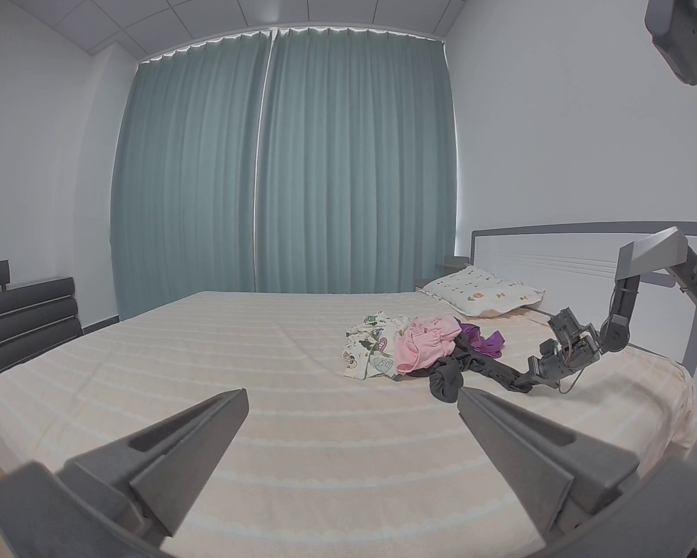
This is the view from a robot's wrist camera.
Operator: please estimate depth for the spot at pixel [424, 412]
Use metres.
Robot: ~0.396 m
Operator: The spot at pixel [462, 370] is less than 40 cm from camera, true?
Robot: no
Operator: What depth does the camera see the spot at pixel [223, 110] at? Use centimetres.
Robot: ~160.0 cm
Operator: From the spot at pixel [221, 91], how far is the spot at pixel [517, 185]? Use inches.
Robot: ~97.7 in
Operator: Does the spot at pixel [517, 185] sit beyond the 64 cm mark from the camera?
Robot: yes
